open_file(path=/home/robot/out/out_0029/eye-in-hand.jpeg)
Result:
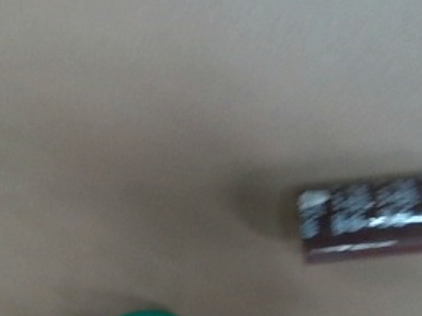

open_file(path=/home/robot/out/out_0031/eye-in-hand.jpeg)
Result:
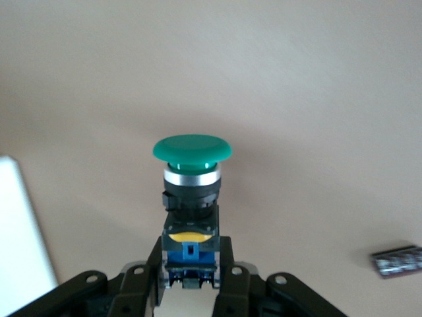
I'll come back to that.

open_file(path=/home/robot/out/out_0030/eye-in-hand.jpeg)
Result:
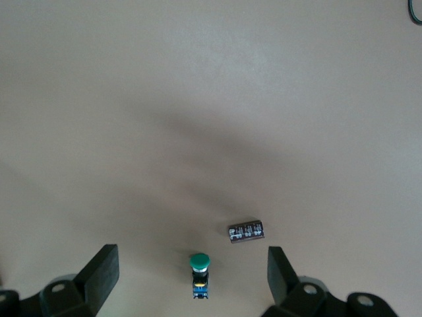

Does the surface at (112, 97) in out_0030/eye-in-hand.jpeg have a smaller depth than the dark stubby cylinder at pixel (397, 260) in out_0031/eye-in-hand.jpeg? No
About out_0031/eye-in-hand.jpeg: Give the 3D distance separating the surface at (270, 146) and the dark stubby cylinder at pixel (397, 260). Approximately 22.1 centimetres
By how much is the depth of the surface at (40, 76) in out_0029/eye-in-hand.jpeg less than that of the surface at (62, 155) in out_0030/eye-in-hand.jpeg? 21.7 centimetres
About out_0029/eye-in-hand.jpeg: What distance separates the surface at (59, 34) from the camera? Approximately 23.4 centimetres
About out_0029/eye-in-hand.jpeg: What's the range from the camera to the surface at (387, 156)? Approximately 23.4 centimetres
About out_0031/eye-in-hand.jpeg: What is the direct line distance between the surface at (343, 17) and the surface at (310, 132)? Approximately 13.5 centimetres
